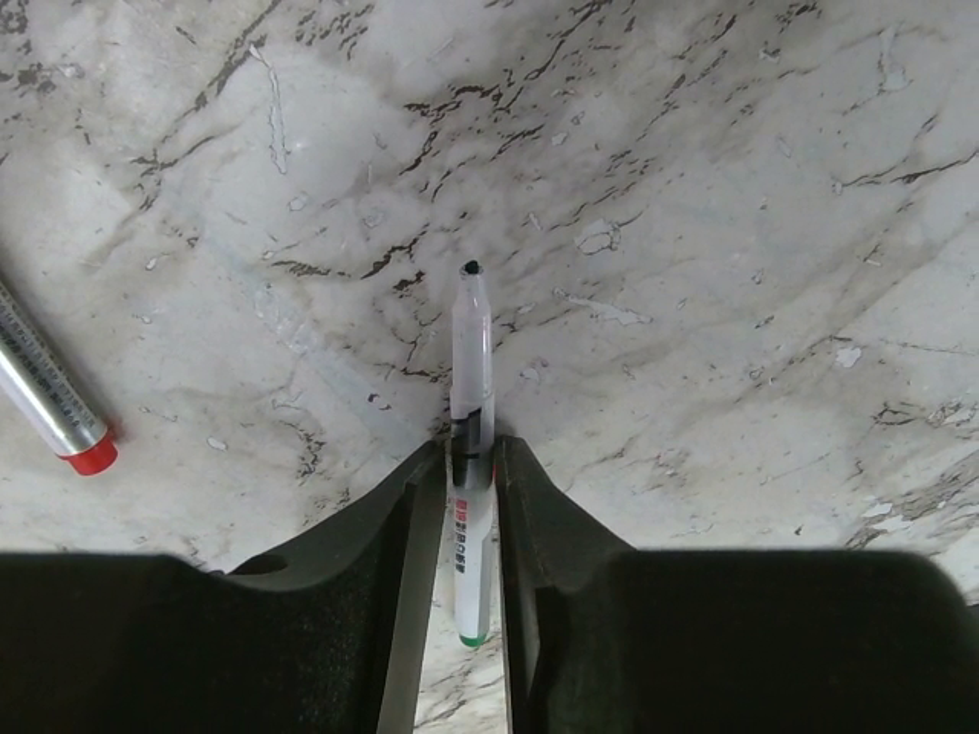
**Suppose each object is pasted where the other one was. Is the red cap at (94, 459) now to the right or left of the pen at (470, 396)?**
right

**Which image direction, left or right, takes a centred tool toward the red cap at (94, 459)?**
left

